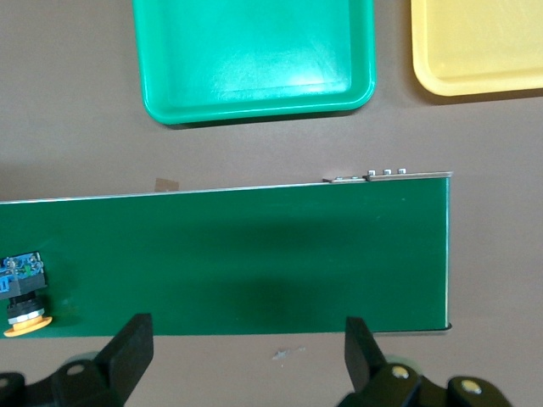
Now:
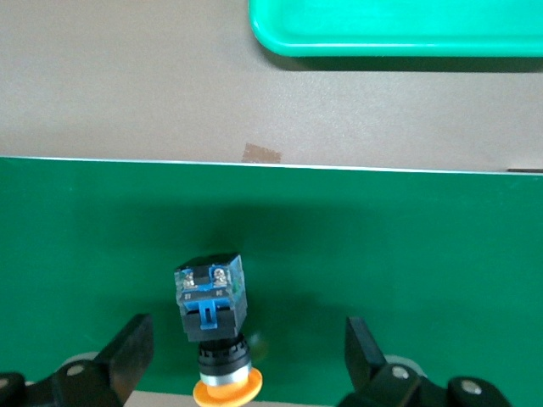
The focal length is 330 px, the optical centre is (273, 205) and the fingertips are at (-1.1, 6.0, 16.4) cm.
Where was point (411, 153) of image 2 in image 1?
[261, 175]
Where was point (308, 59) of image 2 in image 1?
[184, 124]
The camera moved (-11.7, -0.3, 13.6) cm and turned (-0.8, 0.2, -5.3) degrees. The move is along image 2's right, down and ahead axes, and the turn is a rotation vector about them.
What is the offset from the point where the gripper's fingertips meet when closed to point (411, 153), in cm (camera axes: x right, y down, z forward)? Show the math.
Same point in image 1: (261, 175)
Lens distortion: small
With the camera's turn undone = (261, 175) rotated by (0.8, -0.2, 5.3) degrees = (263, 169)
Shift in x = 263 - 411 = -148 px
Pixels from centre = 263 - 273 = -10 px
Depth = (focal length * move right - pixels from centre * move ahead) / shift = (330 * (-11.7) - (-10) * 13.6) / (-148) = (-3861 - (-136)) / (-148) = -3725 / (-148) = 25.2 cm
Right of the camera = (x - centre x) * depth / focal length = (411 - 273) * 25.2 / 330 = 10.5 cm
Down from the camera = (y - centre y) * depth / focal length = (153 - 205) * 25.2 / 330 = -4.0 cm
Offset = (right, down, depth) - fingertips = (10.5, -4.0, 25.2) - (-1.1, 6.0, 16.4) = (11.6, -10.0, 8.8) cm
Would the fingertips close on that exact spot? no
